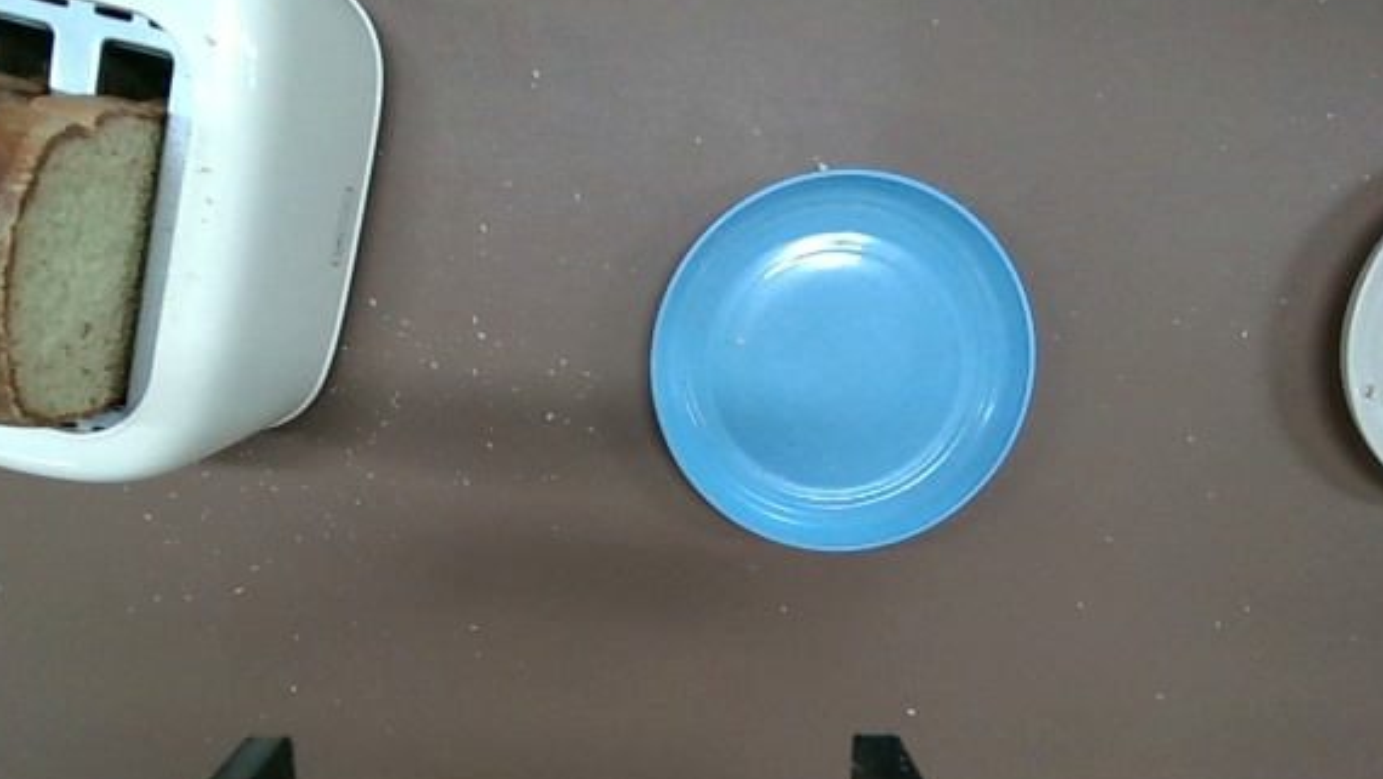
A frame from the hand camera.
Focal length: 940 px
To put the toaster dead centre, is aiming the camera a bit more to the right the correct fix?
No.

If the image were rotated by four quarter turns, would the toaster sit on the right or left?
Left.

